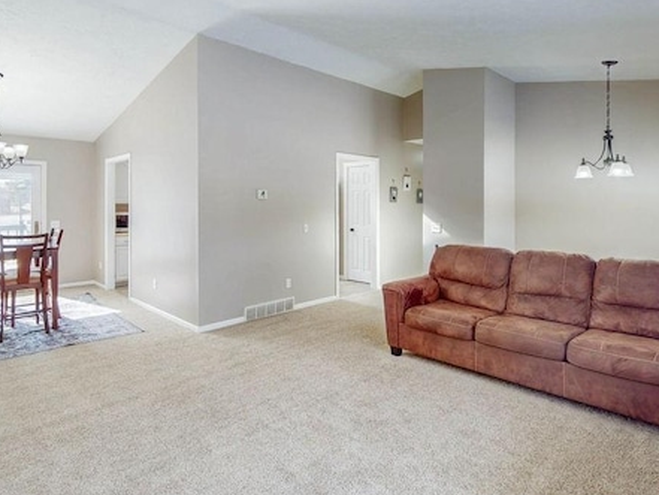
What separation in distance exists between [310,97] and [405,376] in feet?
12.7

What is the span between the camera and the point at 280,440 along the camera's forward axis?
8.63 ft

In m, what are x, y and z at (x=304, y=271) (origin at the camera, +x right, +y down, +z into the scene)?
(-0.35, 0.32, 6.02)

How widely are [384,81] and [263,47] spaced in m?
2.17

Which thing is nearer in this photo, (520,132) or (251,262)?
(251,262)

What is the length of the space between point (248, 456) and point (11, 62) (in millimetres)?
4901

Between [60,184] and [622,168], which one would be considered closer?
[622,168]

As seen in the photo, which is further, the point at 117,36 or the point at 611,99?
the point at 611,99

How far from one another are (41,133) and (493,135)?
6.68m

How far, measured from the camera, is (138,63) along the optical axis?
5166 millimetres

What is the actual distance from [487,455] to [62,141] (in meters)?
7.61

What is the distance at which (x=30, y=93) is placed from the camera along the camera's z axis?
5.41 metres

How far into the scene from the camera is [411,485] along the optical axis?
7.35 ft

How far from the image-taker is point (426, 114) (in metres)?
5.97

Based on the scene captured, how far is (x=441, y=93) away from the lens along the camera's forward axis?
230 inches

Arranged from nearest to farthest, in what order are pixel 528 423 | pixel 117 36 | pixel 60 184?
1. pixel 528 423
2. pixel 117 36
3. pixel 60 184

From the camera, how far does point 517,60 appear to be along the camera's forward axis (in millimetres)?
5181

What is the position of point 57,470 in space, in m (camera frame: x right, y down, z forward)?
(-1.42, 1.16, 2.26)

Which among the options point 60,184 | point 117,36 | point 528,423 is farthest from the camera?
point 60,184

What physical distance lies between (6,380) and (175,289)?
6.63 ft

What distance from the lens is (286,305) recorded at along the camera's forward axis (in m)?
5.73

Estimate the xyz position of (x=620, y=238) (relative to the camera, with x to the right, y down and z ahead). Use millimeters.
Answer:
(3691, -114, 5936)

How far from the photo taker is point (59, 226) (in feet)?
23.4
